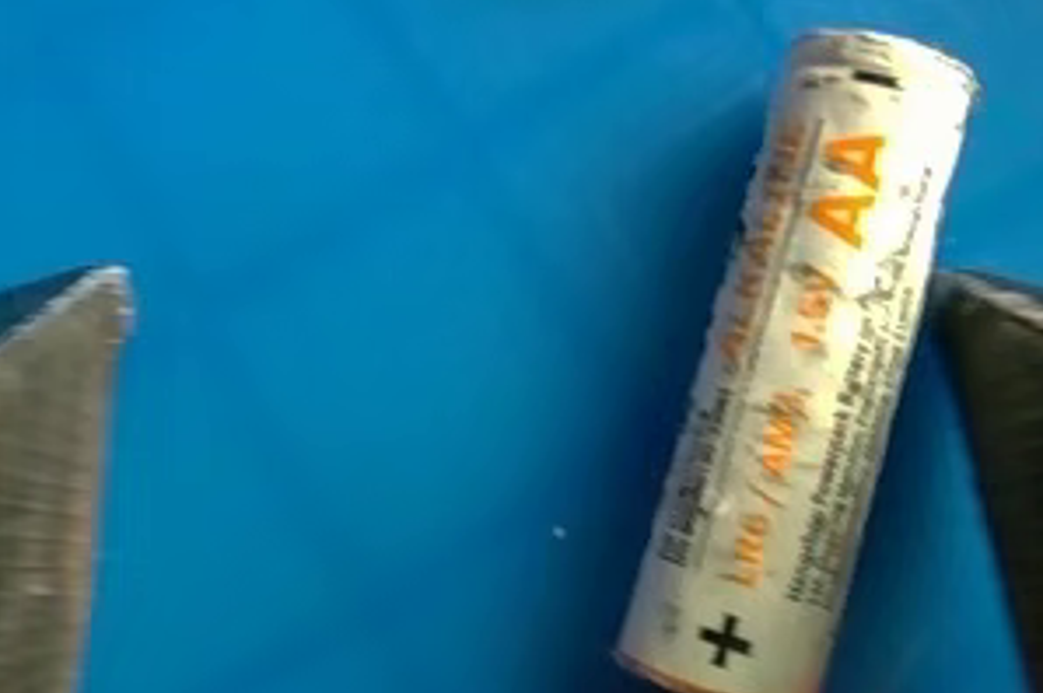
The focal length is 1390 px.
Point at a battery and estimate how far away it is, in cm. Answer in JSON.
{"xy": [799, 376], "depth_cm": 9.5}
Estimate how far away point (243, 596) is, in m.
0.108
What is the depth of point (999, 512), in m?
0.089
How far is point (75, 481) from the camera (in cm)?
9.2
